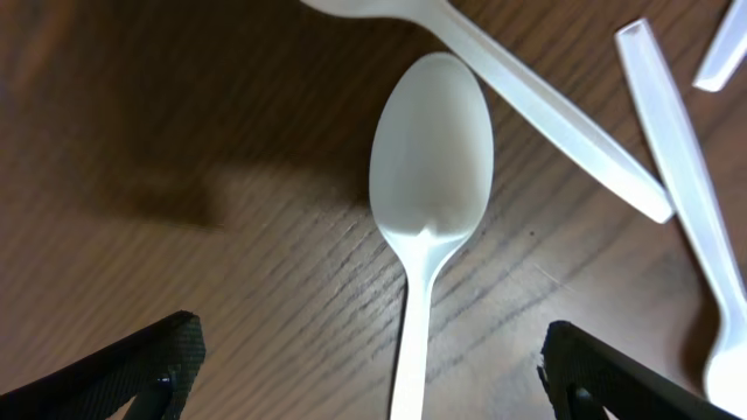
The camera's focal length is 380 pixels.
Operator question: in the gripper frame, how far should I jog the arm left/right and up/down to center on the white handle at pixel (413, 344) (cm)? 1.6 cm right; 3.1 cm down
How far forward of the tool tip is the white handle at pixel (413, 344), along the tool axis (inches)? ~1.3 in
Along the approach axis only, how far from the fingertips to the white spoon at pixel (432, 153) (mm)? ~39 mm
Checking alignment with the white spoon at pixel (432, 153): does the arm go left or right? right
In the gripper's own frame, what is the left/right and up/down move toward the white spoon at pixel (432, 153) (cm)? 1.9 cm right; 3.9 cm up
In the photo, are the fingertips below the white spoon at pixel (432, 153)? yes
